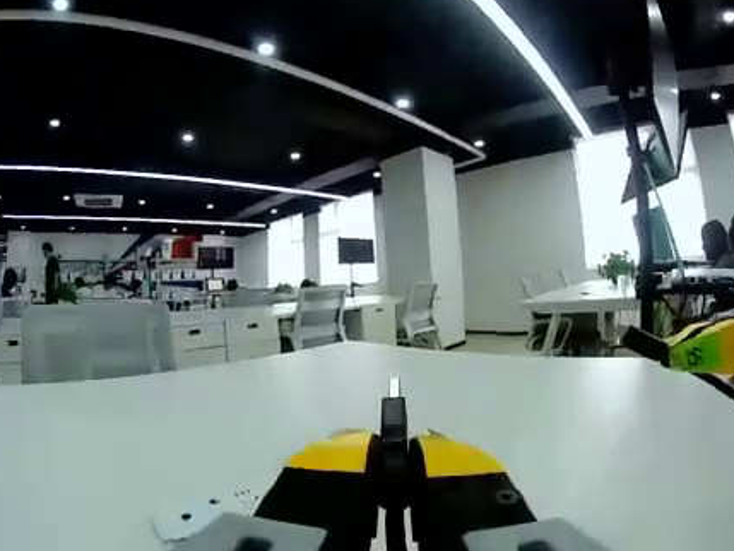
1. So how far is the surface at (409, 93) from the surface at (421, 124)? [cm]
Roughly 37.1 cm in a straight line.
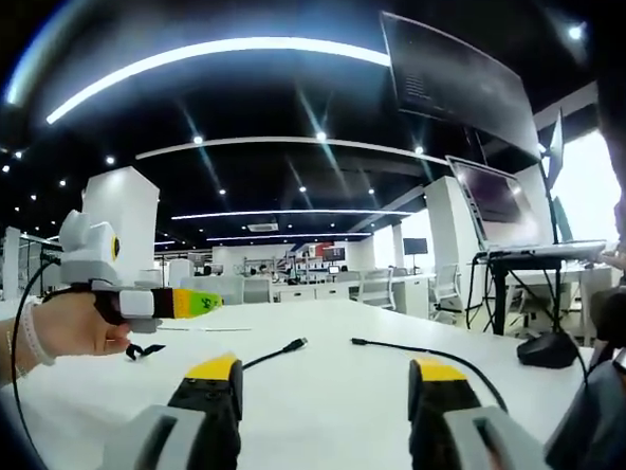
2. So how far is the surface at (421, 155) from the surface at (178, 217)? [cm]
Roughly 540.3 cm in a straight line.
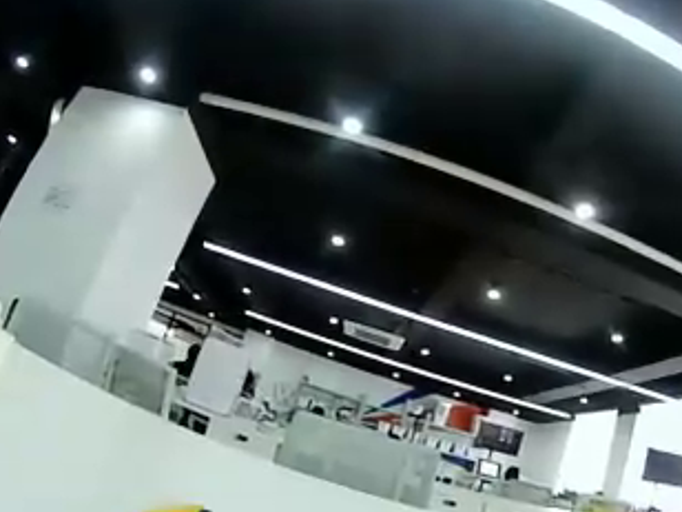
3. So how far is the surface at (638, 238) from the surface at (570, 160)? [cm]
Roughly 99.5 cm in a straight line.
